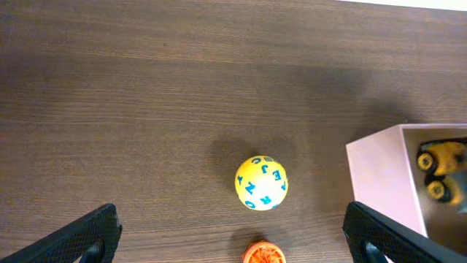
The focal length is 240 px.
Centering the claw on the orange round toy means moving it 0.04 m to the right and 0.19 m down.
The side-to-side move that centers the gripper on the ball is 0.03 m to the right.
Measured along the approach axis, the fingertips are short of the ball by 0.15 m.
